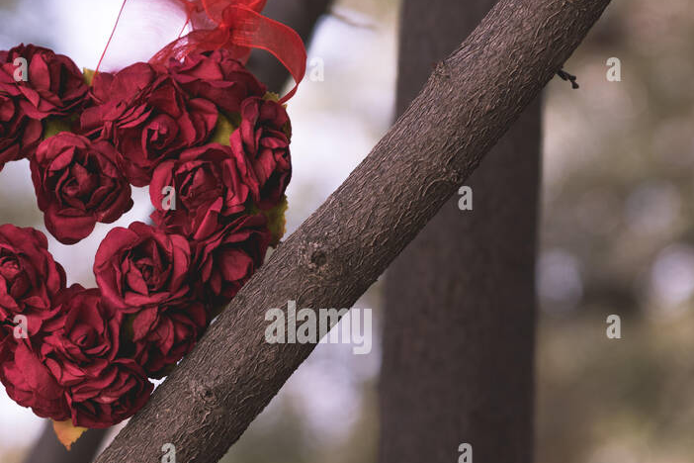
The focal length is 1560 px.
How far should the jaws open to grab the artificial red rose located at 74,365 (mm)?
40 mm
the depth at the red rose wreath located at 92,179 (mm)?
473 mm
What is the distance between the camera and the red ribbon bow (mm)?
516 mm
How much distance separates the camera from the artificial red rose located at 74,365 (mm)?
467 mm
